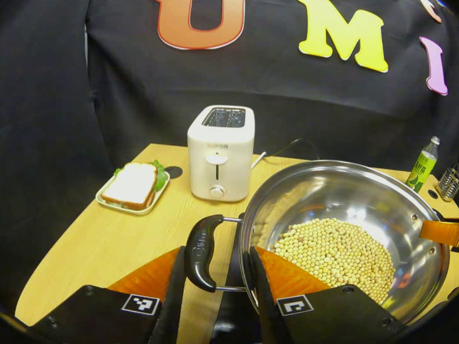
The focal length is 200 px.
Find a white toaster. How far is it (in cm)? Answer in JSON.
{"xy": [222, 127], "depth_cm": 34.8}
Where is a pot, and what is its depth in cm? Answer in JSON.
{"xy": [324, 188], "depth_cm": 24.0}
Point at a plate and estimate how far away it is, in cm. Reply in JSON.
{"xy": [114, 206], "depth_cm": 32.5}
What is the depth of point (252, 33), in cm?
47.0
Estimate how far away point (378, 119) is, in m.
0.538
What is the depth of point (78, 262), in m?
0.217
